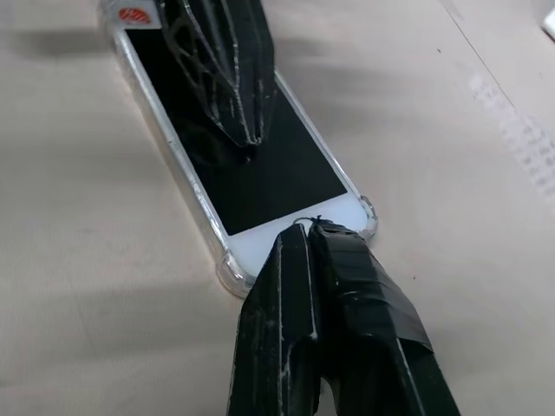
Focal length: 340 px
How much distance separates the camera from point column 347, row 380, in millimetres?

Maybe 60 mm.

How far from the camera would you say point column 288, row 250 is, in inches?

Roughly 2.9 in.

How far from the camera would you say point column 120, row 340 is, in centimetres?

9.1 cm.

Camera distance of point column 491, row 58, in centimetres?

Roughly 22.6 cm from the viewpoint.

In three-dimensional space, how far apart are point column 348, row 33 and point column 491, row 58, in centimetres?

11.1 cm or so.

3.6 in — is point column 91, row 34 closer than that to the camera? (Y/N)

N

